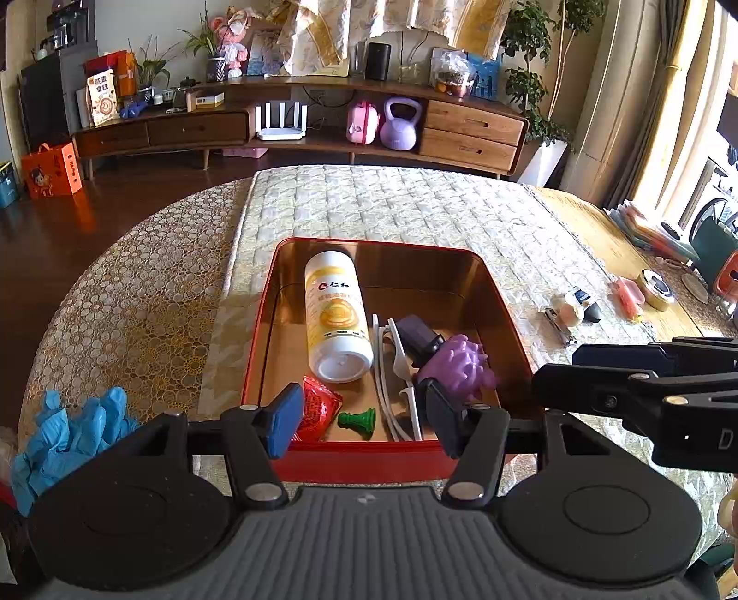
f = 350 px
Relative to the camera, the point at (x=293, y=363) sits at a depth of 0.265m.
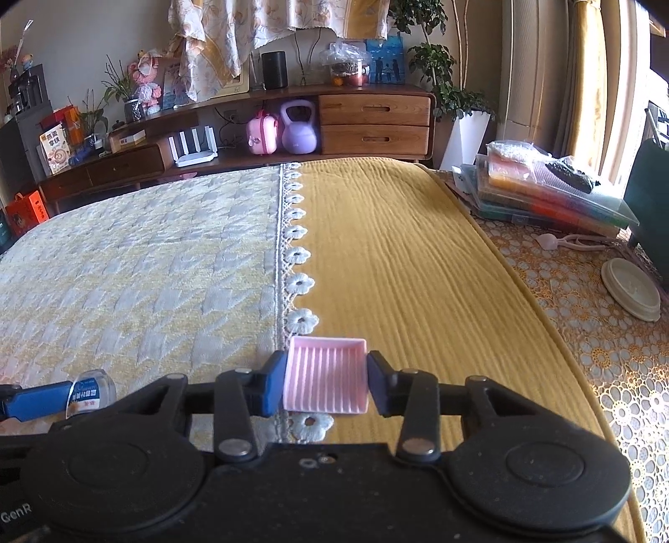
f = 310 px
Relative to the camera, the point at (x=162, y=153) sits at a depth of 1.361m.
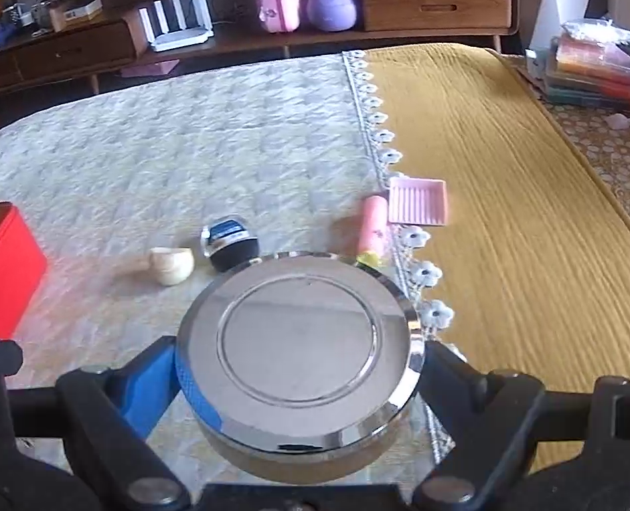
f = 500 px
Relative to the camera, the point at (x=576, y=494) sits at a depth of 0.052m.
